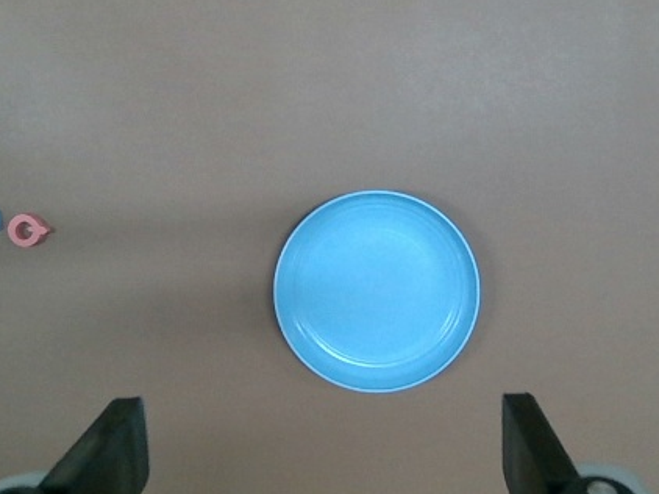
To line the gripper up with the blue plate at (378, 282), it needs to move twenty-seven millimetres right.
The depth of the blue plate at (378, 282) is five hundred ninety-three millimetres.
